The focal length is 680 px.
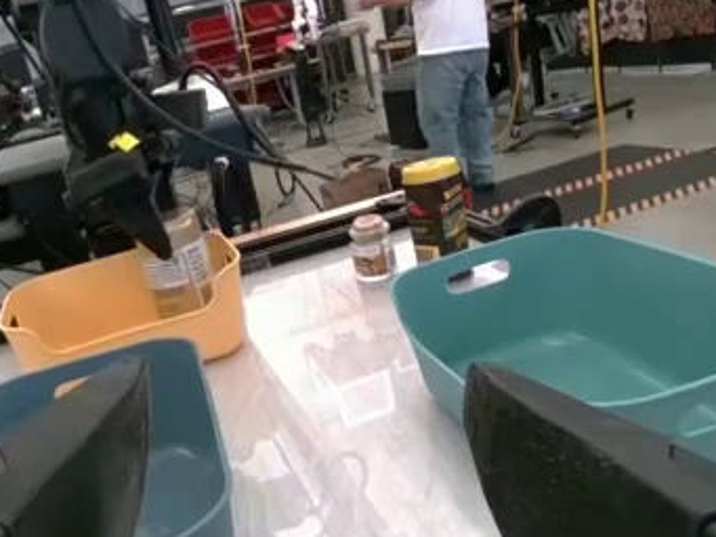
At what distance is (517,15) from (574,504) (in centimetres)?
421.8

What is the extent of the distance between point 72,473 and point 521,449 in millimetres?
57

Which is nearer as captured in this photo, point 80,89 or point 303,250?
point 80,89

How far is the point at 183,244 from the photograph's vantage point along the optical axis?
574 mm

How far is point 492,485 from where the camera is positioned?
10.2 cm

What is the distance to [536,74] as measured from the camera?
4292 millimetres

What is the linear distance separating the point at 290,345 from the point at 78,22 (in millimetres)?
290

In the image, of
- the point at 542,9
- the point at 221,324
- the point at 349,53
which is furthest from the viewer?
the point at 349,53

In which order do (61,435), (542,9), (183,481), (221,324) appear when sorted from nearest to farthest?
(61,435) → (183,481) → (221,324) → (542,9)

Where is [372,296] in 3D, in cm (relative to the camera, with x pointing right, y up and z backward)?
(1.0, -2.5, -60.2)

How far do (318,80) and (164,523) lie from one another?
13.893ft

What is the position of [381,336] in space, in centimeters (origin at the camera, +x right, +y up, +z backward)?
(1.5, -5.2, -52.9)

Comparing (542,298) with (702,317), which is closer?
(702,317)

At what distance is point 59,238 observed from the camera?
1.123 m

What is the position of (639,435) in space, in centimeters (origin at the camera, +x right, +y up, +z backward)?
(3.2, -1.9, -8.3)

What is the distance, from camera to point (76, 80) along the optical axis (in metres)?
0.477

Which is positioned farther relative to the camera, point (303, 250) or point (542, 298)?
point (303, 250)

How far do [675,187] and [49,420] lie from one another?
131.72 inches

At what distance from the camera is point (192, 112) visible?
56.6cm

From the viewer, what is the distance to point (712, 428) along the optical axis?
0.313 metres

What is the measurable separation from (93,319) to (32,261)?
2.058 ft

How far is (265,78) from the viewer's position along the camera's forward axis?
4227mm

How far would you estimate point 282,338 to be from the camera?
55.2 cm
